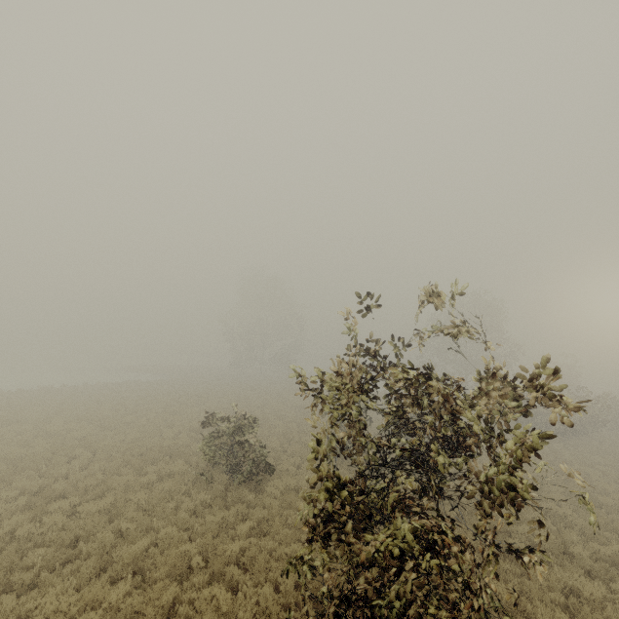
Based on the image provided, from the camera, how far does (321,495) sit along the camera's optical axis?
12.8ft

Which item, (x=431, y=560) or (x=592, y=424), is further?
(x=592, y=424)

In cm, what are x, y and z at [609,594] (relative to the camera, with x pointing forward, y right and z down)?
(822, 791, 752)

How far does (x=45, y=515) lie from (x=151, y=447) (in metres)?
5.75

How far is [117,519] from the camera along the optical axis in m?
10.0

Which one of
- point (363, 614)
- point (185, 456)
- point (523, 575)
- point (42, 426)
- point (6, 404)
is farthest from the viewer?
point (6, 404)

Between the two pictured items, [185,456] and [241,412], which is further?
[185,456]

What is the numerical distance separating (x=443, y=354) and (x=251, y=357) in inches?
1070

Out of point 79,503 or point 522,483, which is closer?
point 522,483

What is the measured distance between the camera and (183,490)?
35.5 feet

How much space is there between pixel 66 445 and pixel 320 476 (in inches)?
698

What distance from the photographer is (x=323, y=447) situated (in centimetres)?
419

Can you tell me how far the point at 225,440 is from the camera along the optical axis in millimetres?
12389

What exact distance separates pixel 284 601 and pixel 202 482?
624 centimetres

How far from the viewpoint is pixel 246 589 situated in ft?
24.3

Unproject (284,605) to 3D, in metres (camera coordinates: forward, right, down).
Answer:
(7.21, -0.58, 6.88)

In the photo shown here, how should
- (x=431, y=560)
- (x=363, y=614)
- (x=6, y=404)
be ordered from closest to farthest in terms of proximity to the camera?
(x=431, y=560) < (x=363, y=614) < (x=6, y=404)

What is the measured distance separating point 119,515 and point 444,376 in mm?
11065

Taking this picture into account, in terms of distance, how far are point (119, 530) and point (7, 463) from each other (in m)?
8.05

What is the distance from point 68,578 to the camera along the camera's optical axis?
765cm
